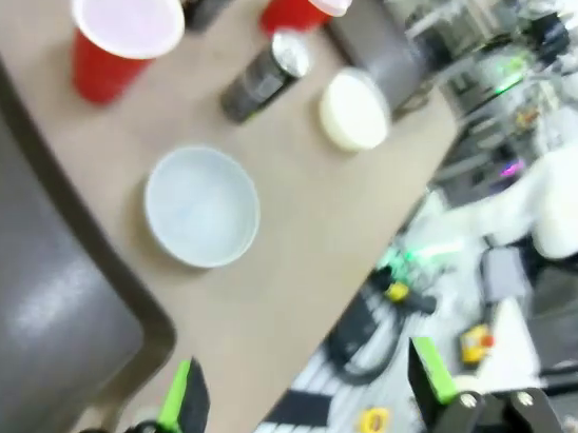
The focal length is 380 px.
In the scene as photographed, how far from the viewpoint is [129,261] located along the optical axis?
31.4 cm

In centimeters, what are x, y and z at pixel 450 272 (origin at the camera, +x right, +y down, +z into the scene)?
(40.1, 13.9, 88.5)

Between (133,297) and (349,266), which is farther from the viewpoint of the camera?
(349,266)

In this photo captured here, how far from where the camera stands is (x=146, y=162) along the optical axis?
0.38 meters

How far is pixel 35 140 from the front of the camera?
0.29 metres

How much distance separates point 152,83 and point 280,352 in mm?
353

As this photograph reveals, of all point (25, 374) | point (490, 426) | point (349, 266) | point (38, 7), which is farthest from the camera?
point (349, 266)

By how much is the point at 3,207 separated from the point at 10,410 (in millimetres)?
168

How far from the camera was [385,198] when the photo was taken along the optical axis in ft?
2.32

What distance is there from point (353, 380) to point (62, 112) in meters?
0.71

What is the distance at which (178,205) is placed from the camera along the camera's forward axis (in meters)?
0.36

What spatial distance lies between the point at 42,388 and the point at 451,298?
900 millimetres

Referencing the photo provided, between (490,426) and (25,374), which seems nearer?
(490,426)

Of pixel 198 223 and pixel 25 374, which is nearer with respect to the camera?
pixel 25 374

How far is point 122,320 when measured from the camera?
12.50 inches

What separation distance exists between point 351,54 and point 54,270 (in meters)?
0.63

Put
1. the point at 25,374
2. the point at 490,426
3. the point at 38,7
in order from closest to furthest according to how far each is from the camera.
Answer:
the point at 490,426, the point at 25,374, the point at 38,7

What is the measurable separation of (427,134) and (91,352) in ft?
2.76

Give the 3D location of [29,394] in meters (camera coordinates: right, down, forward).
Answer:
(-0.205, 0.143, 0.230)

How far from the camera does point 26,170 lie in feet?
0.92

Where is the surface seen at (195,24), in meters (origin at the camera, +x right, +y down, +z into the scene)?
(-0.119, -0.246, 0.440)

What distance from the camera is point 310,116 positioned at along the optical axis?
0.61m

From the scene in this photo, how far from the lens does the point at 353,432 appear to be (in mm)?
701
